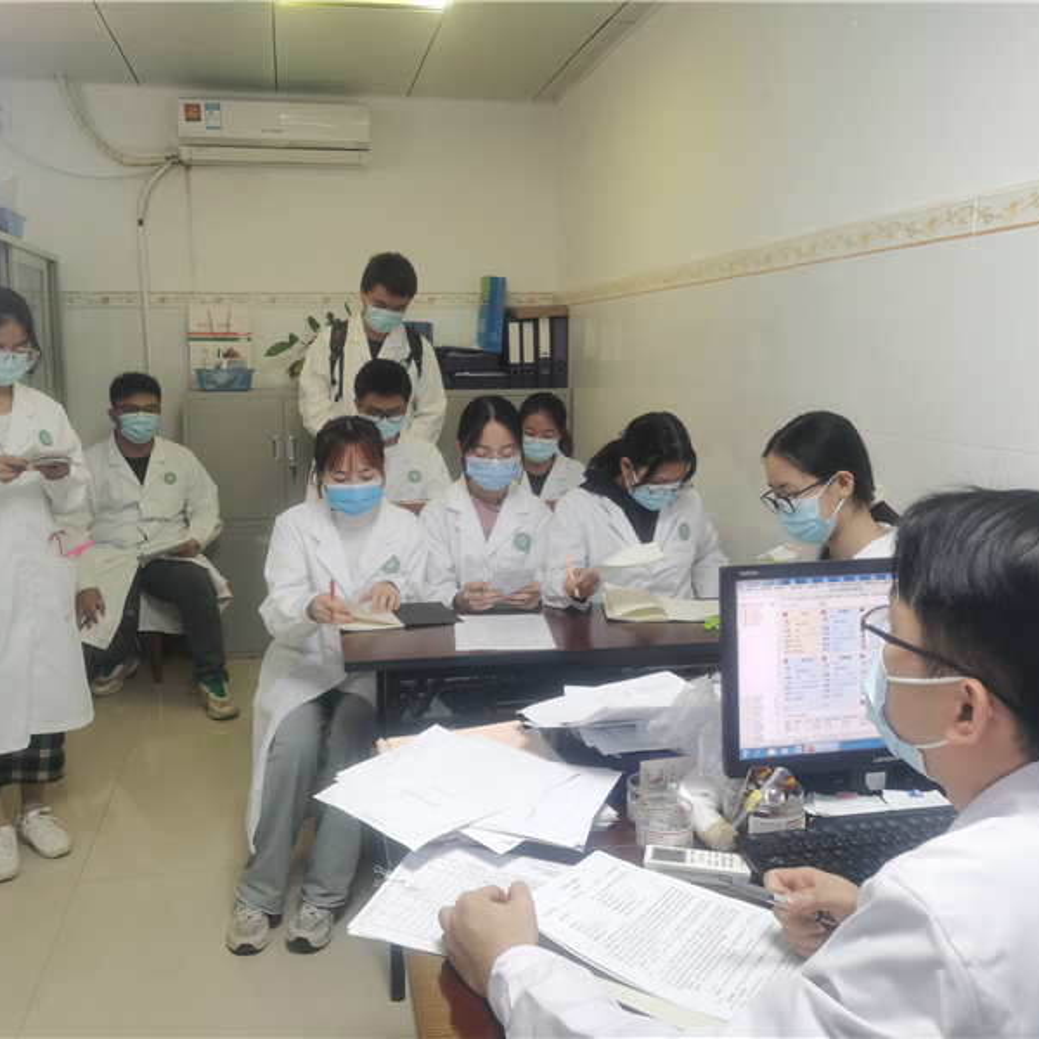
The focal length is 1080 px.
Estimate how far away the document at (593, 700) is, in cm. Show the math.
Opposite edges: (518, 713), (685, 687)
Actual size ≈ 24.5 cm
Size in the image = sqrt((685 - 518)^2 + (713 - 687)^2) = 169 px
Depth = focal length * actual size / size in the image = 1080 * 24.5 / 169 = 156.6 cm
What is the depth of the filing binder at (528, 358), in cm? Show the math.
Opposite edges: (528, 319), (529, 388)
Actual size ≈ 32.2 cm
Size in the image = sqrt((529 - 528)^2 + (388 - 319)^2) = 69 px
Depth = focal length * actual size / size in the image = 1080 * 32.2 / 69 = 504.0 cm
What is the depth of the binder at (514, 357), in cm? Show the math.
Opposite edges: (512, 318), (516, 387)
Actual size ≈ 32.5 cm
Size in the image = sqrt((516 - 512)^2 + (387 - 318)^2) = 69 px
Depth = focal length * actual size / size in the image = 1080 * 32.5 / 69 = 508.7 cm
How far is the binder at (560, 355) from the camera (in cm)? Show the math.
Opposite edges: (559, 314), (560, 388)
Actual size ≈ 34.6 cm
Size in the image = sqrt((560 - 559)^2 + (388 - 314)^2) = 74 px
Depth = focal length * actual size / size in the image = 1080 * 34.6 / 74 = 505.0 cm
